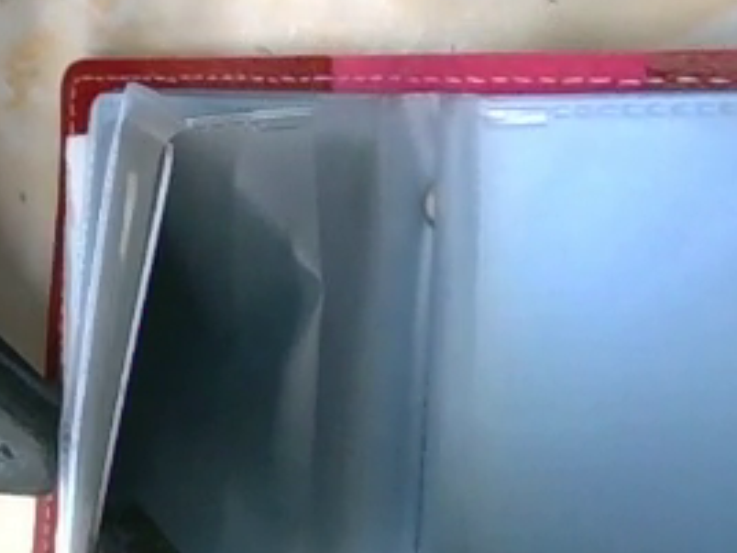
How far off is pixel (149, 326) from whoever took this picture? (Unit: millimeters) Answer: 164
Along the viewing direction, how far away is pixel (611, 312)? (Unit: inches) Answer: 5.3
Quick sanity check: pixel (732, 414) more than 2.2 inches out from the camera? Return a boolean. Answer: true
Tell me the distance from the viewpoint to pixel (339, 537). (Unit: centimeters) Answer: 15.1
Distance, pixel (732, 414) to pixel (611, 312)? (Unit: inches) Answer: 0.6
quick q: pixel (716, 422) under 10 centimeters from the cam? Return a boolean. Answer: false
